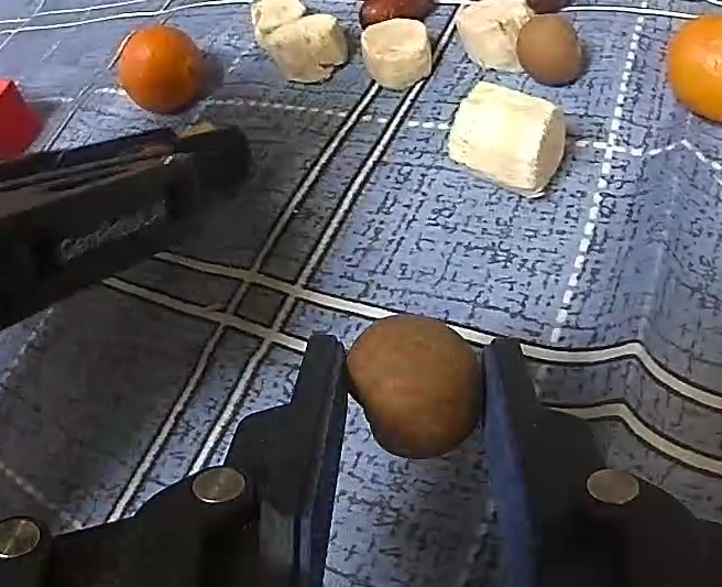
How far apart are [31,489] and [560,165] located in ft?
0.580

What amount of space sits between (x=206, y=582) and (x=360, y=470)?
0.273 feet

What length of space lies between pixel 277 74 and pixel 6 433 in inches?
6.44

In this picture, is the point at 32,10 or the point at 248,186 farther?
the point at 32,10

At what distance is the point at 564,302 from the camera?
6.20 inches

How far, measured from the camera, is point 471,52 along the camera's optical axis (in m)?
0.216

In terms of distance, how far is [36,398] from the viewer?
190mm

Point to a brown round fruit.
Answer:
(416,387)

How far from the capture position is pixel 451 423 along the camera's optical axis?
110 mm

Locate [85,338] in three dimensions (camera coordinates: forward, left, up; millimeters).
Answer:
(198, 85, -16)

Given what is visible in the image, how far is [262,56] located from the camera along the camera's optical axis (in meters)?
0.260

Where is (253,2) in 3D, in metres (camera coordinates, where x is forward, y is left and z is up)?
(0.290, 0.051, 0.133)

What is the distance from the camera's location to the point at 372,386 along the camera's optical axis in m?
0.112

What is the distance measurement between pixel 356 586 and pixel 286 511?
0.212 feet

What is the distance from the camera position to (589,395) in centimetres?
14.1

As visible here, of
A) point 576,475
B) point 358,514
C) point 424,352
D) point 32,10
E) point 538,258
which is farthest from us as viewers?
point 32,10

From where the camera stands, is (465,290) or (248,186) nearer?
(465,290)

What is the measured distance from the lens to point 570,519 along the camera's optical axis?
0.247 ft
